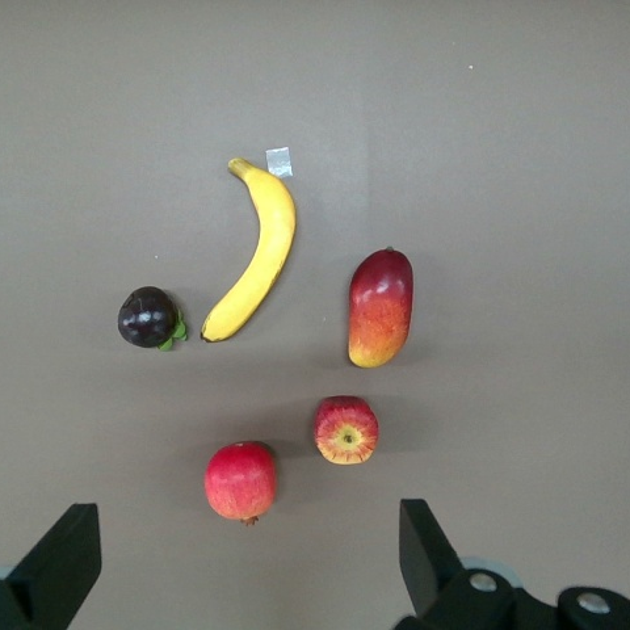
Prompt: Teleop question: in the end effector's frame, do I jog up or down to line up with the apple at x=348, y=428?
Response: You'd move down.

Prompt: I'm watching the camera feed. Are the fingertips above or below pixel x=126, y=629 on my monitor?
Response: The fingertips appear above pixel x=126, y=629 in the shot.

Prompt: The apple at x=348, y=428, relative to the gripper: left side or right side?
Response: The answer is right.

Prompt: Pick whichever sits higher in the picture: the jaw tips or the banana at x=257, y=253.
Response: The banana at x=257, y=253 is higher in the picture.

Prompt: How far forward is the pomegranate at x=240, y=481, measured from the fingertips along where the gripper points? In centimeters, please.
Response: Close to 33.9 centimeters.

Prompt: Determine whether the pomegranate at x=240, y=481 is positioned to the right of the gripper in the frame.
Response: No.

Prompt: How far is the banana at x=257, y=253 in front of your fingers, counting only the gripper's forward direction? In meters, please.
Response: Roughly 0.359 meters ahead of the tips.

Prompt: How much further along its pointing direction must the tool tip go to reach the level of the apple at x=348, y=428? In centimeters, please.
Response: Roughly 34.1 centimeters ahead of the tips.

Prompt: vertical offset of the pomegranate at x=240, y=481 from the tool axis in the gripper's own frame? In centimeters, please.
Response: It's 13.0 centimeters down in the gripper's frame.

